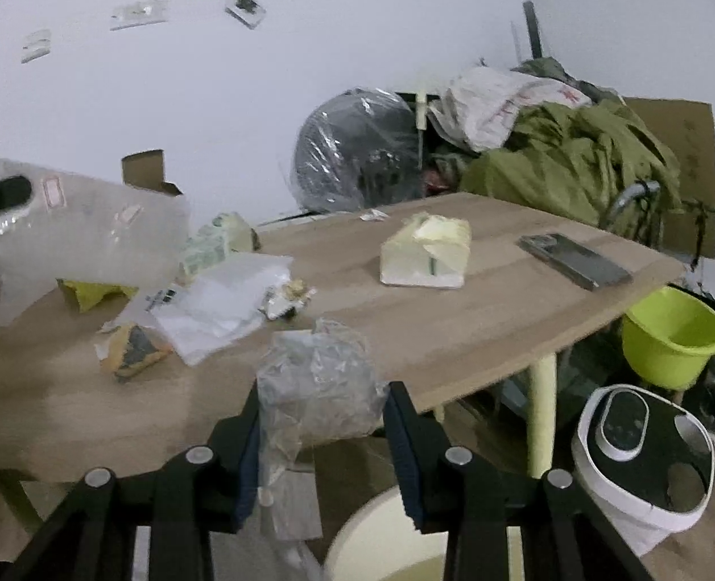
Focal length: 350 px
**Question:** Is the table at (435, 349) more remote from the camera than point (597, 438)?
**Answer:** no

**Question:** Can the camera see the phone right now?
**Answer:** yes

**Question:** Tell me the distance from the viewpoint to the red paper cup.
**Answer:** red paper cup not found

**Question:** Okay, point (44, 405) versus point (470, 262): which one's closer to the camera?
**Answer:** point (44, 405)

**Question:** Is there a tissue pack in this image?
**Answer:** yes

